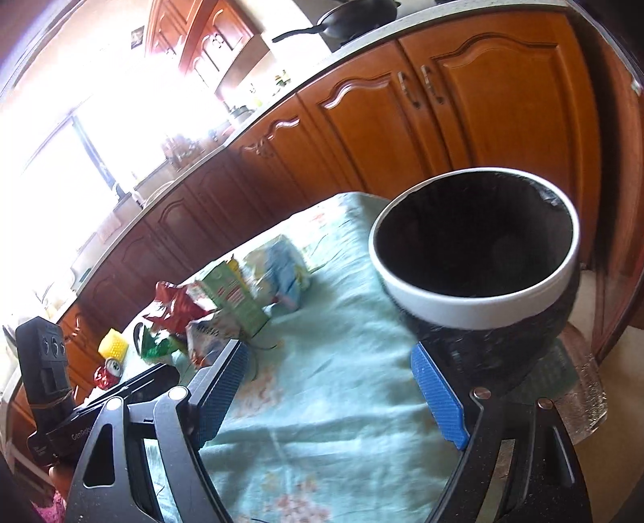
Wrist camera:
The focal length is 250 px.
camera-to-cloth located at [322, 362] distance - 19 centimetres
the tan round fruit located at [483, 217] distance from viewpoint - can't see any tan round fruit
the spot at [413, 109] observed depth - 53 centimetres
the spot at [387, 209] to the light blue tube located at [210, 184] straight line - no light blue tube in this image
